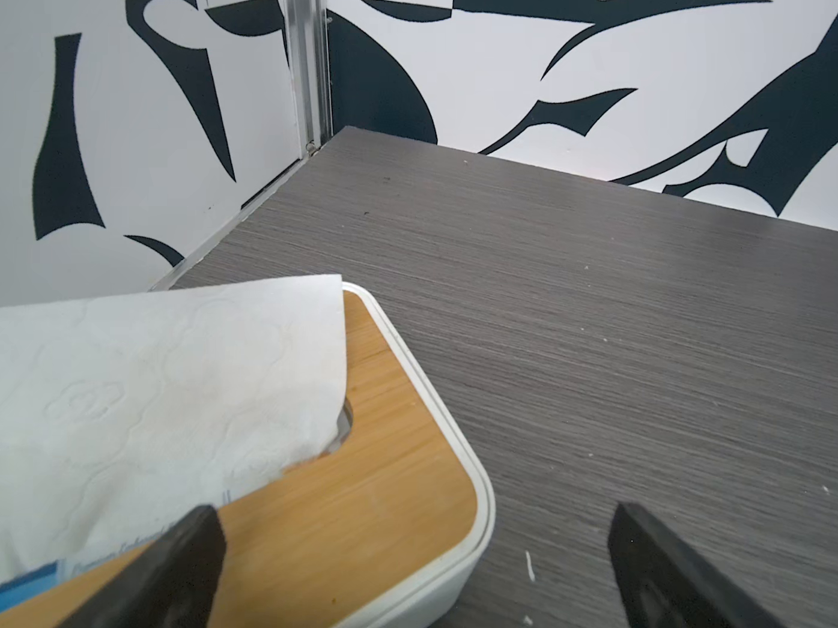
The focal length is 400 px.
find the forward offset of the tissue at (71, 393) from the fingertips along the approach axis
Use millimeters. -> The tissue at (71, 393): 33 mm.
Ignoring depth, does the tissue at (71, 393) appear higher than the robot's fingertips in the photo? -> Yes.
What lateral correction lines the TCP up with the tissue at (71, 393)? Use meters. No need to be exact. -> 0.10 m left or so.
